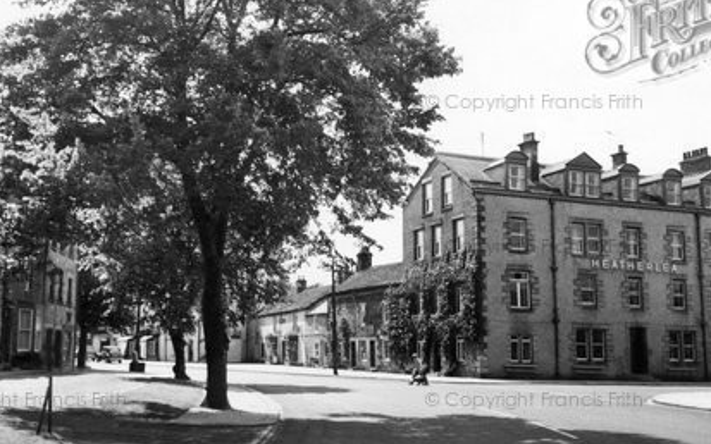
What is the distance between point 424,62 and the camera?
20917 mm

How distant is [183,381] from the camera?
3838cm

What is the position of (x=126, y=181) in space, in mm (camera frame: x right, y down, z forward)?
(-4648, -823, 16223)

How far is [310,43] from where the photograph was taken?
1817cm

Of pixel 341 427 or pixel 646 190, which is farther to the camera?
pixel 646 190

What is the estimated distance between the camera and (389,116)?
64.4 ft

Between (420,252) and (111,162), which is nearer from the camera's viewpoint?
(111,162)

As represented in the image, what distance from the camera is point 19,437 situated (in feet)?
41.1

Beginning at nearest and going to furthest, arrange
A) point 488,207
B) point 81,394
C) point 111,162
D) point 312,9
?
1. point 111,162
2. point 312,9
3. point 81,394
4. point 488,207

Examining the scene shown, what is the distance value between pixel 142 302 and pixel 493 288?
20447 millimetres

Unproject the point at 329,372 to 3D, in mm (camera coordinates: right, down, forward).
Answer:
(-1932, 11209, 59981)

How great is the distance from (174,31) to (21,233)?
237 inches

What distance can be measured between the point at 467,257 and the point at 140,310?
20.0 meters

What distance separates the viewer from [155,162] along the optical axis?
18852 millimetres

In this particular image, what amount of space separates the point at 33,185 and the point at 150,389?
44.2 feet

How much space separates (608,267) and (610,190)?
5418 mm

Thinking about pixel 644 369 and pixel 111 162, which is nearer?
pixel 111 162

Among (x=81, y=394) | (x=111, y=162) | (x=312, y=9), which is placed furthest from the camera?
(x=81, y=394)

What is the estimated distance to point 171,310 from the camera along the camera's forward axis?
37.5 m

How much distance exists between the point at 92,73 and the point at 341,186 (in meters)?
6.62

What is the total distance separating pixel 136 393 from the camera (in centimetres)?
2678

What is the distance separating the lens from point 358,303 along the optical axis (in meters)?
65.5

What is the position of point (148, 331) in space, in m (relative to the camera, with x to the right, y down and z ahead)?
(-11.18, 5.91, 43.10)
